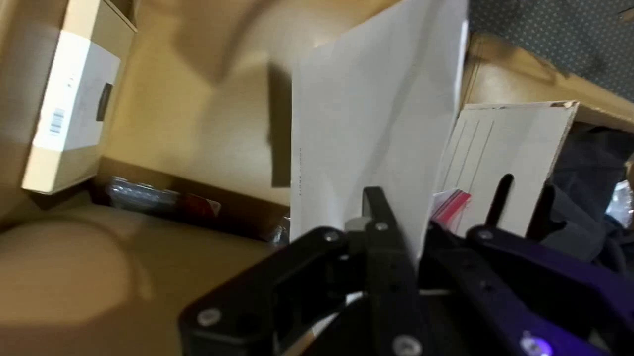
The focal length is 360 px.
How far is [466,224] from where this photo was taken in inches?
22.15

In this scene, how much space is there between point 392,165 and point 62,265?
1.229 feet

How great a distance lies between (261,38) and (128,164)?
0.28 m

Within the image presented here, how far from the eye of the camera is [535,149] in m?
0.46

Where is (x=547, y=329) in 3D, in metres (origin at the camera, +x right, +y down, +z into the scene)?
(0.046, 0.030, 0.074)

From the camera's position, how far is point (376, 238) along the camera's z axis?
121 millimetres

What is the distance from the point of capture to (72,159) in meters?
0.43

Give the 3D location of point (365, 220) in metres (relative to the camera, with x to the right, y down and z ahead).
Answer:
(0.018, 0.017, 0.145)

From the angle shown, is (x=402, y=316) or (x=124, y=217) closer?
(x=402, y=316)

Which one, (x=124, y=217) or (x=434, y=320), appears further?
(x=124, y=217)

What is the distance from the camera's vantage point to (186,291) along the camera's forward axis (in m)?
0.39

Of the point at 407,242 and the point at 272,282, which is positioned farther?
the point at 407,242

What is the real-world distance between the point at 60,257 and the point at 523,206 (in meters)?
0.53

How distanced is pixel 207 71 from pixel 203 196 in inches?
7.67

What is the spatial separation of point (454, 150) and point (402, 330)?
63.4cm

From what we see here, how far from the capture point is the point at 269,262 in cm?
10.7

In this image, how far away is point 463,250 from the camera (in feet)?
0.35

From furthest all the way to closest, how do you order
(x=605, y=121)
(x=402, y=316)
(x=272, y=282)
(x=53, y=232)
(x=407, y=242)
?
1. (x=605, y=121)
2. (x=53, y=232)
3. (x=407, y=242)
4. (x=272, y=282)
5. (x=402, y=316)

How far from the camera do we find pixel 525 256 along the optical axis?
109mm

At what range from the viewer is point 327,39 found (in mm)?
609

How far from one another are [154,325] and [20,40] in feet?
0.92

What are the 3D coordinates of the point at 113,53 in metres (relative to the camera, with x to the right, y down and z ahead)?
(-0.269, -0.164, 0.474)

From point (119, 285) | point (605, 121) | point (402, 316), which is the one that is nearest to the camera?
point (402, 316)
